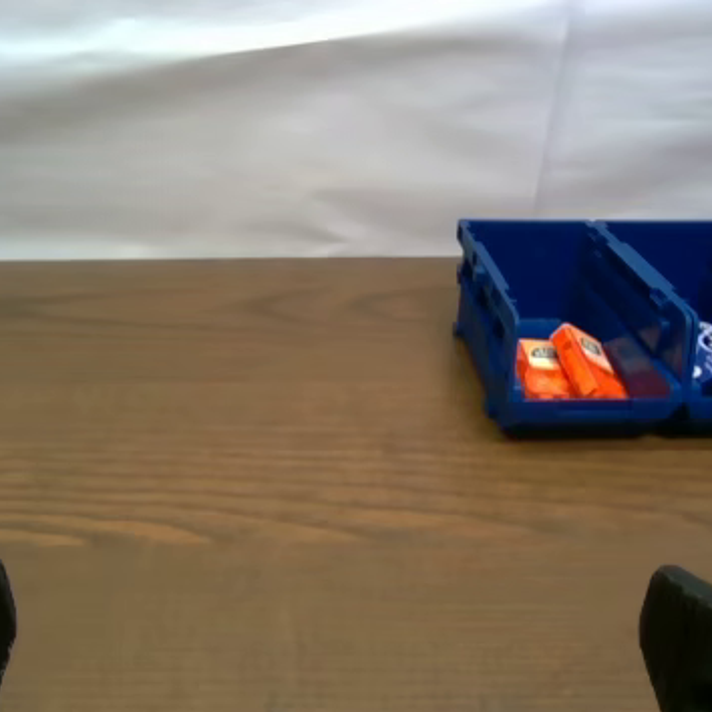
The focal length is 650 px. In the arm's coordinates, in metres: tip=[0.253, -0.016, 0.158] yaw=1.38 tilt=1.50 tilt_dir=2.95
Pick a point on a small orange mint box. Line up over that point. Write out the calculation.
Small orange mint box: at (584, 361)
Going straight down, the gripper lands: below the image
Error right in the image ≈ 0.149 m
Error up in the image ≈ 0.285 m
Image right, in the arm's axes = (cos(yaw), sin(yaw)) = (cos(1.38), sin(1.38)) = (0.190, 0.982)
Image up, in the arm's axes = (-sin(yaw), cos(yaw)) = (-0.982, 0.190)
Move = error right × image right + error up × image up = 0.149 × (0.190, 0.982) + 0.285 × (-0.982, 0.190) = (-0.252, 0.200) m
New position = tip + move = (0.253, -0.016) + (-0.252, 0.200) = (0.001, 0.184) m
Length of the move = √((-0.252)² + 0.200²) = 0.322 m
Lined up to begin with (within 0.02 m)? 0.322 ≥ 0.02, so no
